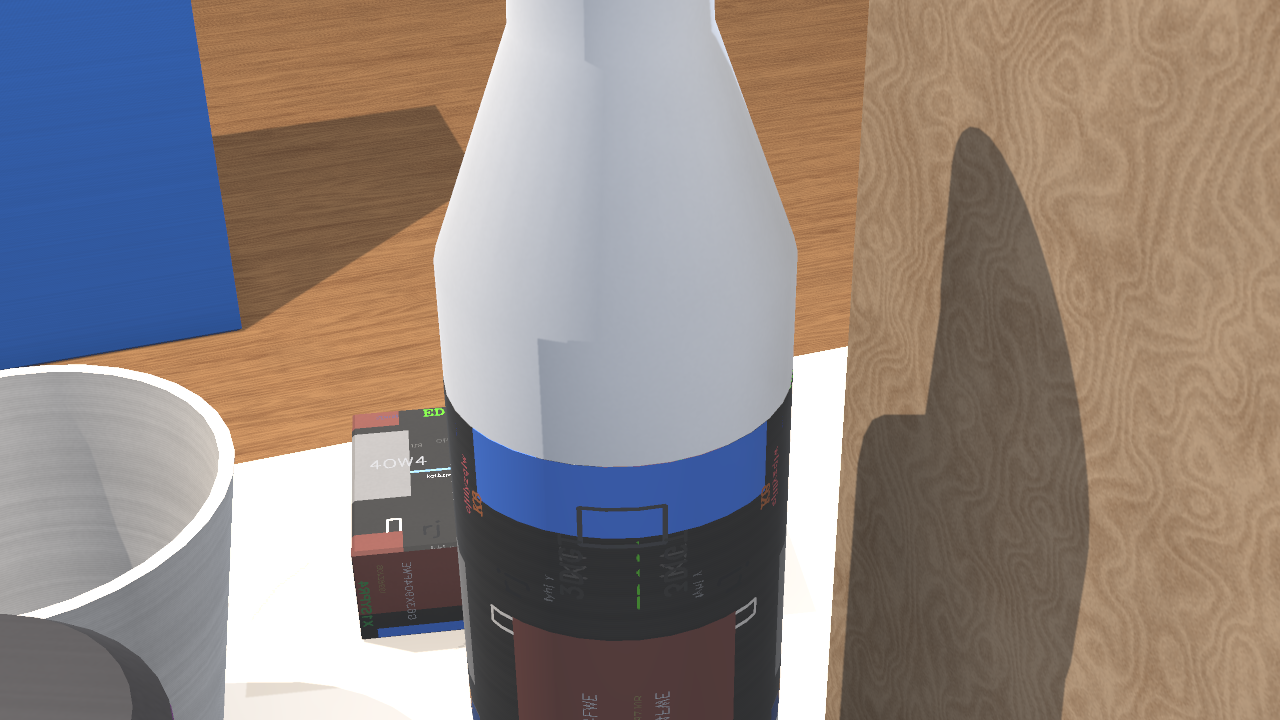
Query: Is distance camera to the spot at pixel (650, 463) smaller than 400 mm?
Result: yep
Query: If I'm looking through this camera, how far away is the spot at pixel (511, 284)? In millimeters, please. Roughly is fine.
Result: 258 mm
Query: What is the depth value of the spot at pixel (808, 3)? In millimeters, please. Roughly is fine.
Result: 2544 mm
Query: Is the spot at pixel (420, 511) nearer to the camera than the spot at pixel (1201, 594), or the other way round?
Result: the spot at pixel (1201, 594)
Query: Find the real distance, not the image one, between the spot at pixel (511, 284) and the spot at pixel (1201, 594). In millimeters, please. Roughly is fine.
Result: 109 mm
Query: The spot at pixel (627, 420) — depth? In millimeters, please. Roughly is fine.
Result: 263 mm
